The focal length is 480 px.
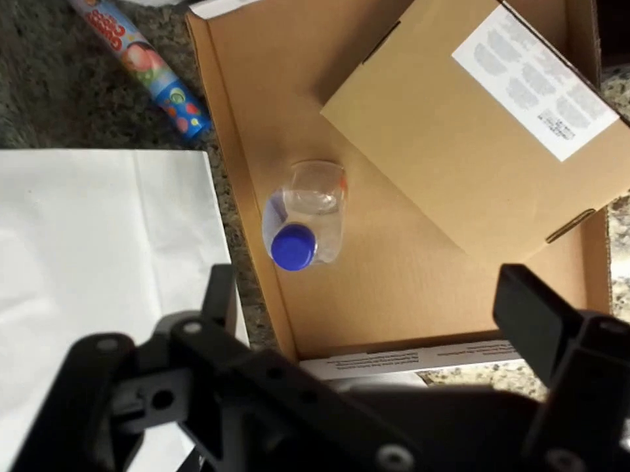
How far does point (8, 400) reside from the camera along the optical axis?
204 millimetres

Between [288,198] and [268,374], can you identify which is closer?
[268,374]

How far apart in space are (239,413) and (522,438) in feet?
0.167

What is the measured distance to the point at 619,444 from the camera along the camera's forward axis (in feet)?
0.251

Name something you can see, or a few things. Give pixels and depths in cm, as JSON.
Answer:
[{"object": "colourful tube", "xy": [145, 65], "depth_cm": 45.0}, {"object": "slim brown cardboard box", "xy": [467, 145], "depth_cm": 42.8}, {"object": "bottle", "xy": [308, 217], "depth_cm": 36.2}]

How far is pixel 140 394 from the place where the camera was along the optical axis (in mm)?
108

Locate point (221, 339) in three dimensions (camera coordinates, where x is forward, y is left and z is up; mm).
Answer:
(110, 22, -24)

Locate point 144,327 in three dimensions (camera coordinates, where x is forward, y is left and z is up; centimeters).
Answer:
(32.3, 11.7, -6.3)

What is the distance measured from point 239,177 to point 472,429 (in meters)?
0.422

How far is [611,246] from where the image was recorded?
49.4 cm

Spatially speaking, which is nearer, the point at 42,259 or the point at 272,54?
the point at 42,259

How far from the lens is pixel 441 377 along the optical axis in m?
0.566

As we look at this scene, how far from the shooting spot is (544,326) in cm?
13.7

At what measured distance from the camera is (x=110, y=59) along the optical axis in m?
0.486

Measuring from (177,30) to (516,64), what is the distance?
1.024 ft

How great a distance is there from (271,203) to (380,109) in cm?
14.0

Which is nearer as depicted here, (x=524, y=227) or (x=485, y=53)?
(x=485, y=53)

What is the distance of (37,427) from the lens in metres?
0.080
